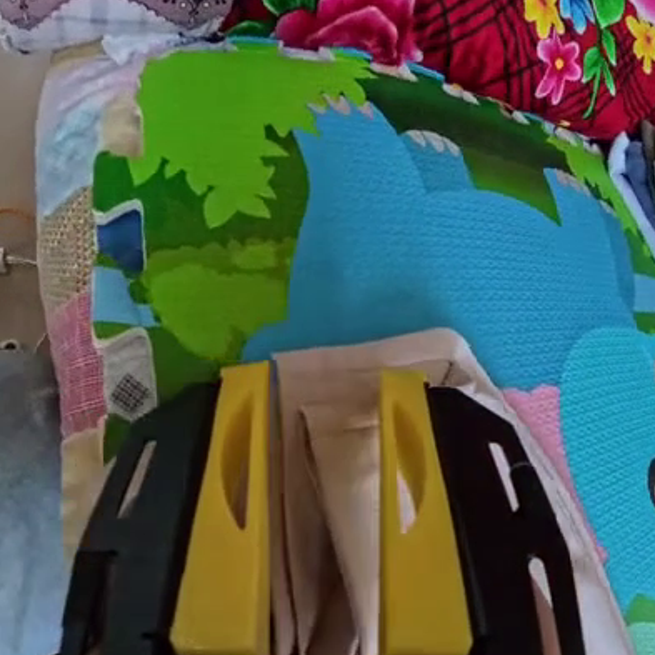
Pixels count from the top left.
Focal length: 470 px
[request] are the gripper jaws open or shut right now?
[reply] The jaws are open, with a gap between them.
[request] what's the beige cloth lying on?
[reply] It's on a colorful mat with a cartoon print.
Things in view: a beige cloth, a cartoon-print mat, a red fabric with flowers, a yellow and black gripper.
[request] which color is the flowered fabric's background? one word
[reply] Red
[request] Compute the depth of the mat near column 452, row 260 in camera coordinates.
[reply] 324 mm
